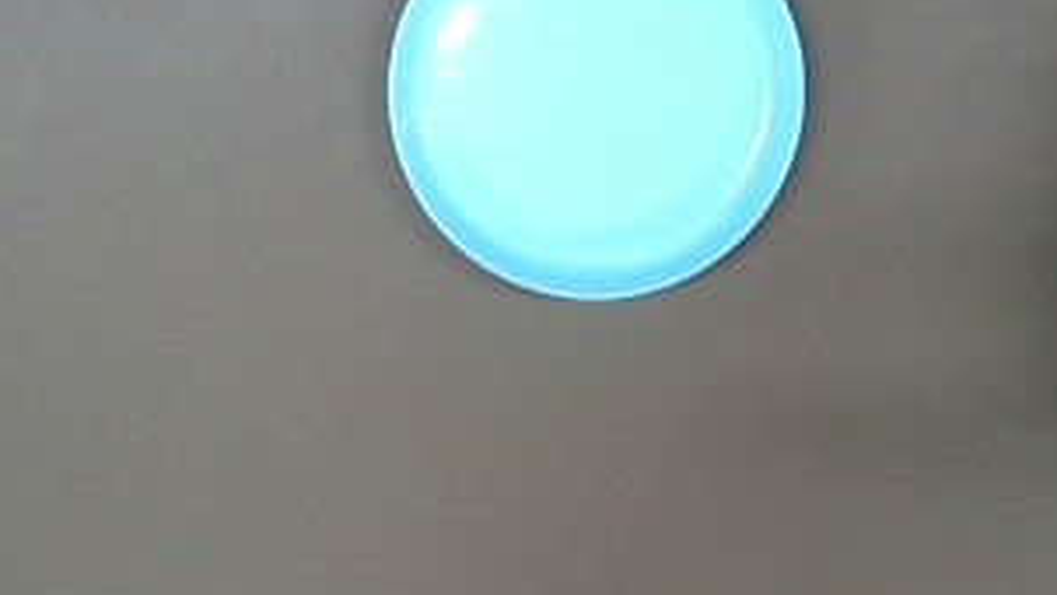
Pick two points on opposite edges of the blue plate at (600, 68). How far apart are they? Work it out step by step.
Real span ≈ 18.5 cm
Edges: (390, 91), (803, 91)
Span in pixels = 803 − 390 = 413 px
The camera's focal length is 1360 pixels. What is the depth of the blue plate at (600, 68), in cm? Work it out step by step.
Distance from the camera = focal length × real span ÷ span in pixels = 1360 × 18.5 ÷ 413 = 60.9 cm
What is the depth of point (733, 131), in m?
0.613
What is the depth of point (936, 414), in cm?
63.8
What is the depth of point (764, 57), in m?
0.607
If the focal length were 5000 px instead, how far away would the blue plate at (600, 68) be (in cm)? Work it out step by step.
Distance from the camera = focal length × real span ÷ span in pixels = 5000 × 18.5 ÷ 413 = 224.0 cm
